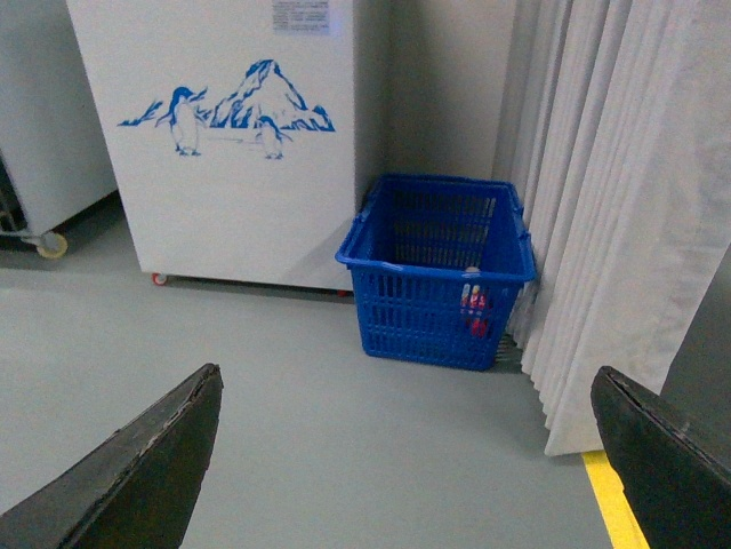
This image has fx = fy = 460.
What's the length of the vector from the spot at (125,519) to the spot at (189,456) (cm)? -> About 1.7 centimeters.
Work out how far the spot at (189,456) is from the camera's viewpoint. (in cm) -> About 8.5 centimeters.
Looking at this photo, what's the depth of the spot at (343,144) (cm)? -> About 83.1 centimeters.
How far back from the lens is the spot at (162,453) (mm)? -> About 76 millimeters.
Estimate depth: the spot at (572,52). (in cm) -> About 64.0 centimeters.
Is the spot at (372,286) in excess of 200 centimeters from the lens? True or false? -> False.
